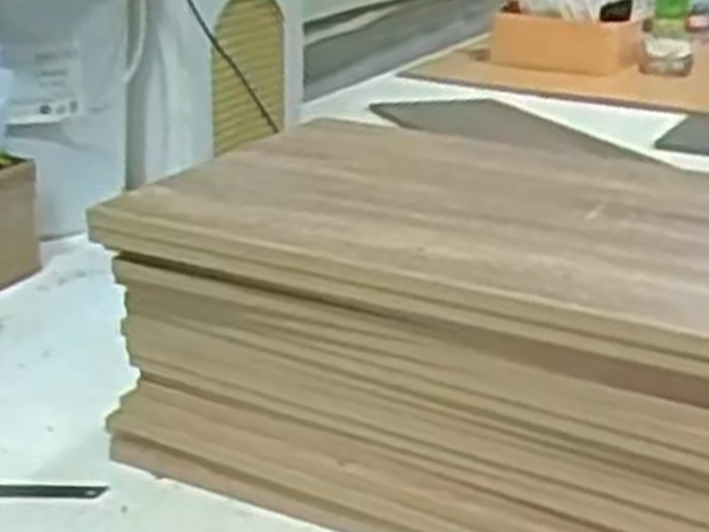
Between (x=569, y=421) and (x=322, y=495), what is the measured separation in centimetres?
19.8

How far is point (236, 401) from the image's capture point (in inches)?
34.09

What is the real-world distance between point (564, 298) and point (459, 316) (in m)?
0.063

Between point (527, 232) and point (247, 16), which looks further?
point (247, 16)

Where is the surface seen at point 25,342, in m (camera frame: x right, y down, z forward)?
(-0.310, 0.071, 1.110)

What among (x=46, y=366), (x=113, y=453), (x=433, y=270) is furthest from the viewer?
(x=46, y=366)

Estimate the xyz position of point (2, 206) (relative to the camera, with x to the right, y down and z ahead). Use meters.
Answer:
(-0.361, -0.061, 1.210)

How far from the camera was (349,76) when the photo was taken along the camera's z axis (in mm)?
2821

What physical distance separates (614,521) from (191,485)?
314mm

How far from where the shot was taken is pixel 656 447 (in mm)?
714

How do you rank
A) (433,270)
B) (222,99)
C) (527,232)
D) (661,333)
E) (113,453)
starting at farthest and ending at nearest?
(222,99) → (113,453) → (527,232) → (433,270) → (661,333)

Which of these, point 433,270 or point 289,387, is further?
point 289,387

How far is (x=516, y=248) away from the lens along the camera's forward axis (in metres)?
0.786

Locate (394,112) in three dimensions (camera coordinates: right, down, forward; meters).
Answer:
(0.082, -0.314, 2.472)

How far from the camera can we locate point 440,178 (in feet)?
3.076

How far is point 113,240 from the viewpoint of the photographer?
0.831 metres

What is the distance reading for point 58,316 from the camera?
119.2 cm

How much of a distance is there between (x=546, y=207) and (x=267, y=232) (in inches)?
8.17

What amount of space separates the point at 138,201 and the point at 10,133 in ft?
1.705

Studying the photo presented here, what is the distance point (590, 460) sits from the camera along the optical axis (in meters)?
0.736

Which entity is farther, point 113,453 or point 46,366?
point 46,366

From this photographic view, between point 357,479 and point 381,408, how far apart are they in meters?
0.060

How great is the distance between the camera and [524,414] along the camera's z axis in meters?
0.744
